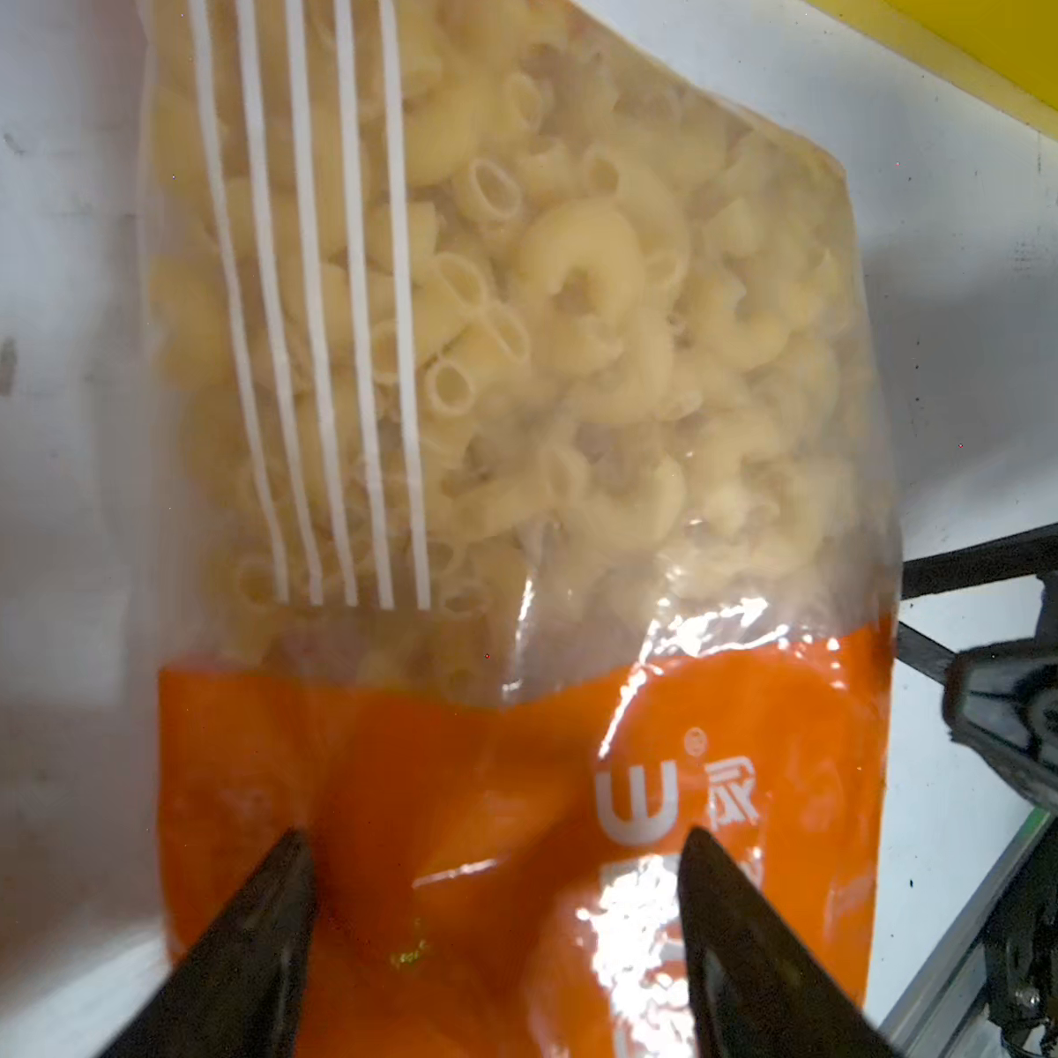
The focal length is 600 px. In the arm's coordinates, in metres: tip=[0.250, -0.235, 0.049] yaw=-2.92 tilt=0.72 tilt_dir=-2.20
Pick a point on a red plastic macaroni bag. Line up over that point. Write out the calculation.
Red plastic macaroni bag: pixel (524, 582)
Spot straight below the gripper: (488, 860)
Gap right in the picture ≈ 0.003 m
Gap up in the picture ≈ 0.042 m
Picture right, in the arm's axes = (cos(yaw), sin(yaw)) = (cos(-2.92), sin(-2.92)) = (-0.976, -0.220)
Picture up, in the arm's axes = (-sin(yaw), cos(yaw)) = (0.220, -0.976)
Move = gap right × picture right + gap up × picture up = 0.003 × (-0.976, -0.220) + 0.042 × (0.220, -0.976) = (0.006, -0.042) m
Target = tip + move = (0.250, -0.235) + (0.006, -0.042) = (0.256, -0.277) m
Distance to move = √(0.006² + (-0.042)²) = 0.042 m
Already lined up (within 0.02 m)? 0.042 ≥ 0.02, so no
